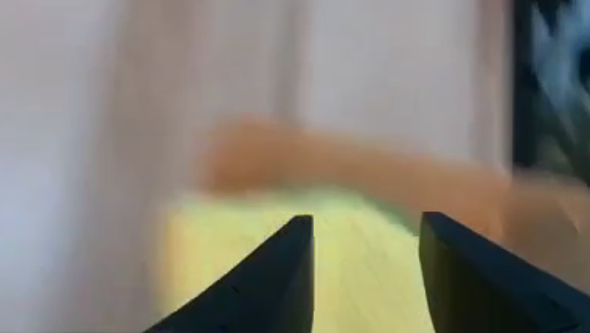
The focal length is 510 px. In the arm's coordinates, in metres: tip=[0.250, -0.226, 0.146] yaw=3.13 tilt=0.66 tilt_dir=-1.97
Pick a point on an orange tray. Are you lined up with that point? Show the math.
Orange tray: pixel (329, 161)
Where the gripper would land if lowered straight down: (254, 261)
Gap right in the image ≈ 0.039 m
Gap up in the image ≈ 0.053 m
Image right, in the arm's axes = (cos(yaw), sin(yaw)) = (cos(3.13), sin(3.13)) = (-1.000, 0.012)
Image up, in the arm's axes = (-sin(yaw), cos(yaw)) = (-0.012, -1.000)
Move = gap right * image right + gap up * image up = 0.039 * (-1.000, 0.012) + 0.053 * (-0.012, -1.000) = (-0.040, -0.053) m
Goal = tip + move = (0.250, -0.226) + (-0.040, -0.053) = (0.210, -0.279) m
Length of the move = sqrt((-0.040)^2 + (-0.053)^2) = 0.066 m
Lined up (within 0.02 m)? 0.066 >= 0.02, so no
